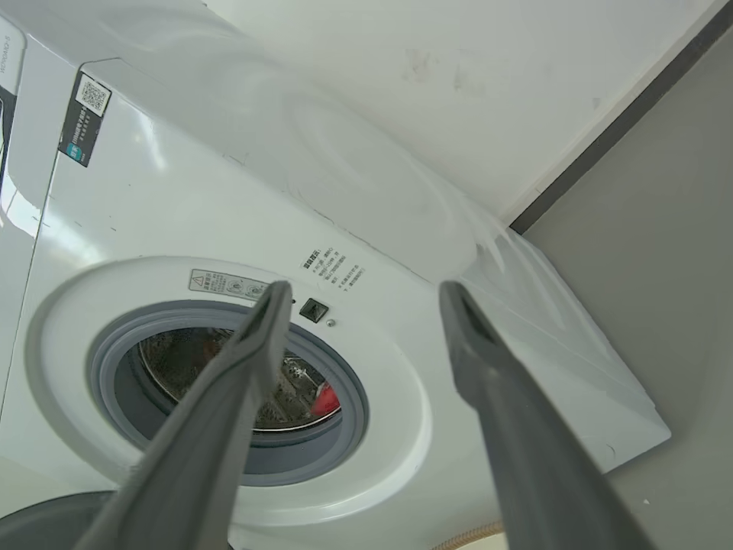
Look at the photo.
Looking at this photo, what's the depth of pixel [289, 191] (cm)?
Approximately 29.7 centimeters.
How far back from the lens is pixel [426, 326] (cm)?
Close to 35.9 centimeters.
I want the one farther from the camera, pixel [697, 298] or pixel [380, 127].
Pixel [380, 127] is deeper.
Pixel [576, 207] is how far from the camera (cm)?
About 84.5 centimeters.
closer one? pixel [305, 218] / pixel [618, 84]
Closer: pixel [305, 218]
